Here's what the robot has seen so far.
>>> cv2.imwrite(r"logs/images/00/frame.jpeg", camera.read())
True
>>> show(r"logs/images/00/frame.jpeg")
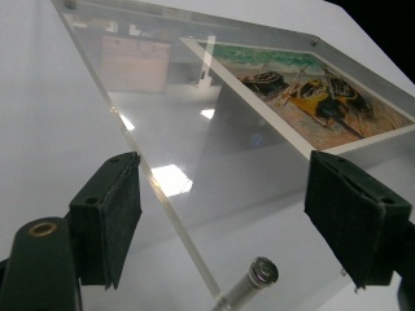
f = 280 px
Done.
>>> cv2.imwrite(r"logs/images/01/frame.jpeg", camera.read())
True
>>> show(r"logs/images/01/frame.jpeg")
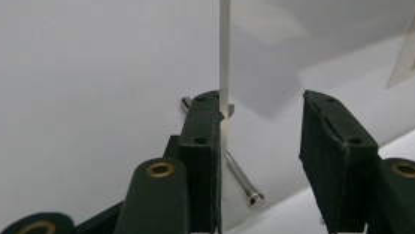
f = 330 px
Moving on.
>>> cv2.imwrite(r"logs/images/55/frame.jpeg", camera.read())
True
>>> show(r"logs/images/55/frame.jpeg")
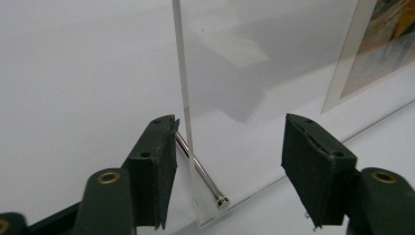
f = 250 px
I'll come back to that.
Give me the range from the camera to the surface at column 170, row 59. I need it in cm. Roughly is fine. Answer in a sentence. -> The surface at column 170, row 59 has a depth from the camera of 23 cm.
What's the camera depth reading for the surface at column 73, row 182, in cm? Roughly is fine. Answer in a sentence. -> From the viewpoint of this photo, the surface at column 73, row 182 is 15 cm away.
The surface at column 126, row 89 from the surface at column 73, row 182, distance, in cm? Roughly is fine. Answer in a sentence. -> The distance of the surface at column 126, row 89 from the surface at column 73, row 182 is about 8 cm.
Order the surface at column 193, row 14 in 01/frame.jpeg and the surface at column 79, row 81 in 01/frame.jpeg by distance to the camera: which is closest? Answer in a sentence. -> Of the surface at column 193, row 14 in 01/frame.jpeg and the surface at column 79, row 81 in 01/frame.jpeg, the camera is closer to the surface at column 79, row 81 in 01/frame.jpeg.
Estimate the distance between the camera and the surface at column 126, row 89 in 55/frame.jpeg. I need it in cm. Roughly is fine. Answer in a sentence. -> The depth of the surface at column 126, row 89 in 55/frame.jpeg is 20 cm.
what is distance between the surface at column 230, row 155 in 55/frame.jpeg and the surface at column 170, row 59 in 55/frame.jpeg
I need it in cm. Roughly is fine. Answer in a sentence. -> Between the surface at column 230, row 155 in 55/frame.jpeg and the surface at column 170, row 59 in 55/frame.jpeg, the distance is 11 cm.
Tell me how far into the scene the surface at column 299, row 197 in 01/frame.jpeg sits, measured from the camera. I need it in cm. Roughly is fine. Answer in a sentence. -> The range from the camera to the surface at column 299, row 197 in 01/frame.jpeg is 15 cm.
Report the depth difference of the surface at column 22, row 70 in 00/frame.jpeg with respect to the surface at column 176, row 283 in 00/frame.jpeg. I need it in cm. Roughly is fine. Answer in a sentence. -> Behind the surface at column 176, row 283 in 00/frame.jpeg, at a greater camera distance, sits the surface at column 22, row 70 in 00/frame.jpeg, by 2 cm.
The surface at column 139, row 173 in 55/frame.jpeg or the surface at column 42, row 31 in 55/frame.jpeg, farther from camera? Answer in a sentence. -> Of the pair the surface at column 139, row 173 in 55/frame.jpeg and the surface at column 42, row 31 in 55/frame.jpeg, the one farther out is the surface at column 42, row 31 in 55/frame.jpeg.
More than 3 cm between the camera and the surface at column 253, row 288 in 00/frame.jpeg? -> Yes
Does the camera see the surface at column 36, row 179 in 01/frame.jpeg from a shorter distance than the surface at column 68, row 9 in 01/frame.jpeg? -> Yes
